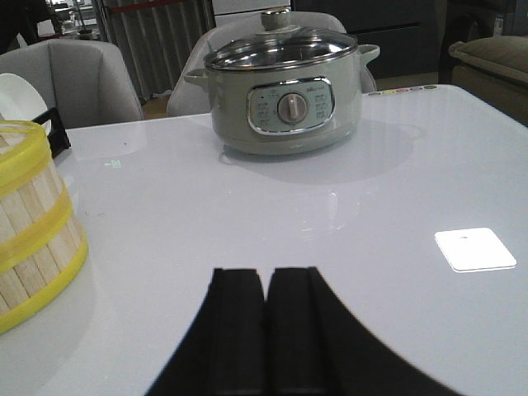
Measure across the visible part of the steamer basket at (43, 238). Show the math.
True size: about 17.1 cm
Edges: (43, 129), (43, 306)
Apparent size = 306 - 129 = 177 px
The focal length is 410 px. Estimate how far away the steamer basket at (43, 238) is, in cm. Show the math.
Distance from the camera = focal length * true size / apparent size = 410 * 17.1 / 177 = 39.6 cm
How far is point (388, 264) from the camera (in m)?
0.376
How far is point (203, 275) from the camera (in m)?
0.395
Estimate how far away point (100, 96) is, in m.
0.968
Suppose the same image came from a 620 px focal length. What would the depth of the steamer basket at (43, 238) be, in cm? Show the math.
Distance from the camera = focal length * true size / apparent size = 620 * 17.1 / 177 = 59.9 cm
